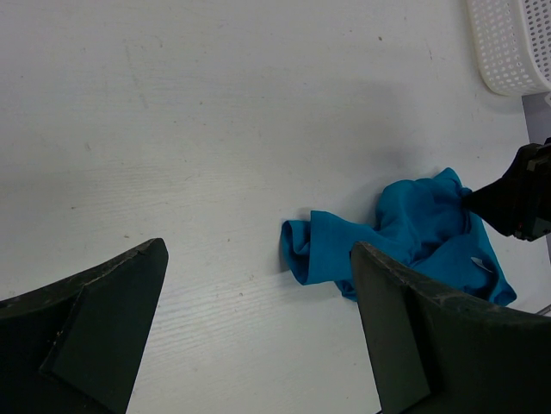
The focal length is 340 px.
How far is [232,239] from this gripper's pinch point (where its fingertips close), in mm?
190

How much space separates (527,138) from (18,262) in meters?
0.821

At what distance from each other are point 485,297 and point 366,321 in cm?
42.8

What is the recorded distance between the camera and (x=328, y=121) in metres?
0.409

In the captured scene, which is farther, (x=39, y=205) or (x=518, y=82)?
(x=518, y=82)

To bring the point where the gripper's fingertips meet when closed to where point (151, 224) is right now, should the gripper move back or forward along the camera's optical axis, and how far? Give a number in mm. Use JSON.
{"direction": "forward", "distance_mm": 150}

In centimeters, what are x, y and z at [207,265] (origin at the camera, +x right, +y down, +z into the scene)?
(-5.9, 5.2, 32.2)

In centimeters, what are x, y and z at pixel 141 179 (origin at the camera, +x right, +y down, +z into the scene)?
(-11.3, -2.7, 29.9)

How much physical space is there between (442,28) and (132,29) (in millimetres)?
491

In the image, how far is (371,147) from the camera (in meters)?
0.441

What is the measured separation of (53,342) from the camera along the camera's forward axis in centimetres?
7.5

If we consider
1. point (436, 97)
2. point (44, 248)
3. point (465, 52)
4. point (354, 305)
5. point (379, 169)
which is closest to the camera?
point (44, 248)

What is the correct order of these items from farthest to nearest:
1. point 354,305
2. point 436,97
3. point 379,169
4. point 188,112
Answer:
point 436,97
point 379,169
point 354,305
point 188,112

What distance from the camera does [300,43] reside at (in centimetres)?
39.7

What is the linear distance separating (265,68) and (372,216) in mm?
221

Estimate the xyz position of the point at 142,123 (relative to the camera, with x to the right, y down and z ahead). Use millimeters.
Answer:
(-114, -78, 303)

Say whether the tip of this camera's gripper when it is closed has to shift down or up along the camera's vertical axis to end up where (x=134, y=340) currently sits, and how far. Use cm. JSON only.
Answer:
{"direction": "down", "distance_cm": 2.9}

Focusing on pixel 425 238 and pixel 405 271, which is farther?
pixel 425 238

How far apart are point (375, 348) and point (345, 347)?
12.02 inches

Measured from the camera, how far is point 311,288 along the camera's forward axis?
37.8 centimetres

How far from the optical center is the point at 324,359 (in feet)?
1.242

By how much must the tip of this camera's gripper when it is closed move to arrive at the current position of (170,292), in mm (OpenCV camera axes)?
(-83, 57, 154)

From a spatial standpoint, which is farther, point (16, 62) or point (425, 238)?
point (425, 238)

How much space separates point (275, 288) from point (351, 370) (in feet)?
0.480

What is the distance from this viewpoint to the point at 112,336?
10.1 cm

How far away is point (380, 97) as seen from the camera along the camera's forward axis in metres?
0.458

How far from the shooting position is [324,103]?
1.339 feet
